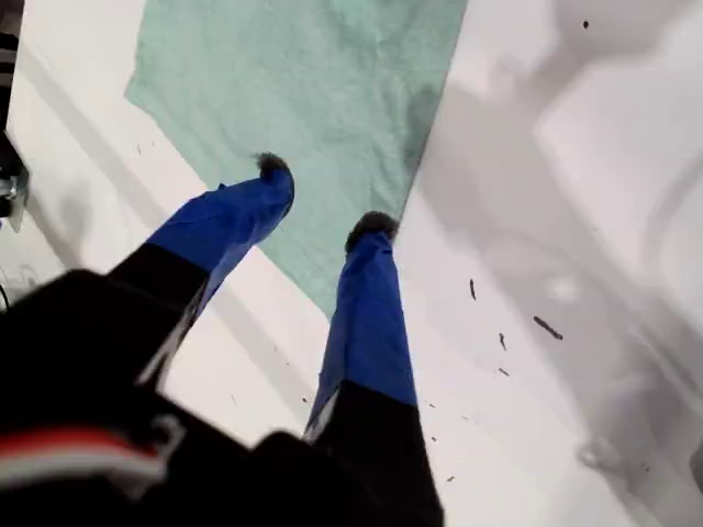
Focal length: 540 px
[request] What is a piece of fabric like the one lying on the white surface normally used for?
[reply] It is normally used for wiping or cleaning surfaces.
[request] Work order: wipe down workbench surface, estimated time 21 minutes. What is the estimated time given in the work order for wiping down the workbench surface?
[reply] The estimated time is 21 minutes.
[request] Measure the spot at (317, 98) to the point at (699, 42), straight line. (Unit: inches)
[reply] 7.3 inches.
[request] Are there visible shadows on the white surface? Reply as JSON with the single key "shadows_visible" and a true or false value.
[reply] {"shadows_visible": true}
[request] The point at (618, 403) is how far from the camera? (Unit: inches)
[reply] 10.0 inches.
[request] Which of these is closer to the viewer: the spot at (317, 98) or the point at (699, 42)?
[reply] The point at (699, 42).
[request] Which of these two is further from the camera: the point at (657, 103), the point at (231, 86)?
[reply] The point at (231, 86).
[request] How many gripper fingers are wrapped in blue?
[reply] Two gripper fingers are wrapped in blue.
